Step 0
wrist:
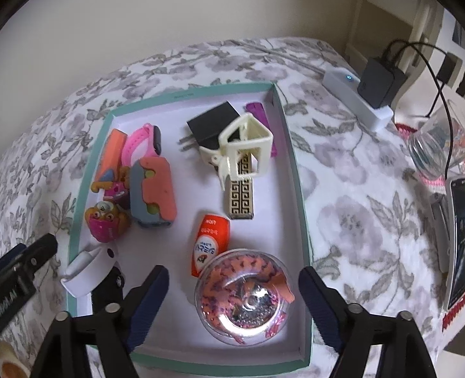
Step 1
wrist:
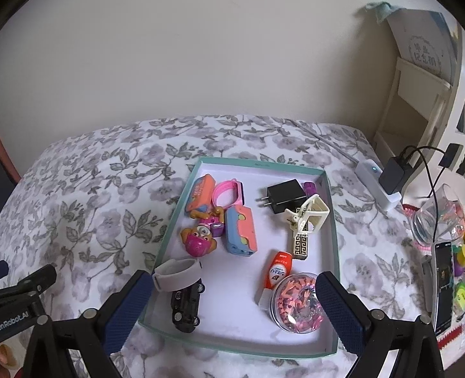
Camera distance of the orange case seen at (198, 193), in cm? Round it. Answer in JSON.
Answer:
{"value_cm": 30}
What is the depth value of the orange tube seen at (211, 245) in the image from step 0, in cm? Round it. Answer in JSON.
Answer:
{"value_cm": 15}
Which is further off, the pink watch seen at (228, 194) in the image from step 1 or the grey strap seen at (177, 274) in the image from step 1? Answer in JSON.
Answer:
{"value": "pink watch"}
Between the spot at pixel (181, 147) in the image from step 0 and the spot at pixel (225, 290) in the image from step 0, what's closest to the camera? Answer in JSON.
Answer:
{"value": "spot at pixel (225, 290) in the image from step 0"}
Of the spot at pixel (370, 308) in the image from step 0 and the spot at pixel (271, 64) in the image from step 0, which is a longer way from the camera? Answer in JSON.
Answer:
{"value": "spot at pixel (271, 64) in the image from step 0"}
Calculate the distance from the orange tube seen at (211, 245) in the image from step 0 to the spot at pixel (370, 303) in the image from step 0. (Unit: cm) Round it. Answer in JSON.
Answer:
{"value_cm": 16}
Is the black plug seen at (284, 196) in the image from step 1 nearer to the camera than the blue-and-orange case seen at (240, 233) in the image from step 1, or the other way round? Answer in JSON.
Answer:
{"value": "blue-and-orange case"}
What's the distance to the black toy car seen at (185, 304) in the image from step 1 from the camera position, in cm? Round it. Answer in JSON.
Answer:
{"value_cm": 19}
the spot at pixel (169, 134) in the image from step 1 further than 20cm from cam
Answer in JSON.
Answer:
{"value": true}
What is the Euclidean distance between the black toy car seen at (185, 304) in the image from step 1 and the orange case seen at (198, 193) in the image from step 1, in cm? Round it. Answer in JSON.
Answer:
{"value_cm": 16}
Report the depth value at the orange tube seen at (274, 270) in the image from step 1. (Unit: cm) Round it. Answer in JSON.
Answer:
{"value_cm": 22}
